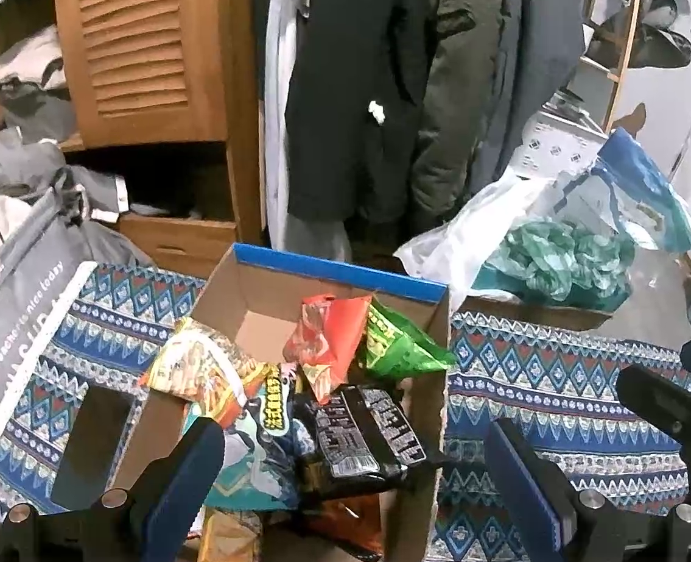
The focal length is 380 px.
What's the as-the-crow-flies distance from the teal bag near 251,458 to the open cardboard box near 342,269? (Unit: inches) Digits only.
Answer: 8
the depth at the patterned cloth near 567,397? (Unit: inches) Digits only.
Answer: 16
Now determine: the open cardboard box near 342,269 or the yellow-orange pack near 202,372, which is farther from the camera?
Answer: open cardboard box
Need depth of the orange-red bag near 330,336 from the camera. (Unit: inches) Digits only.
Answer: 12
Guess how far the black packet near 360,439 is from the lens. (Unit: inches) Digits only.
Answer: 10
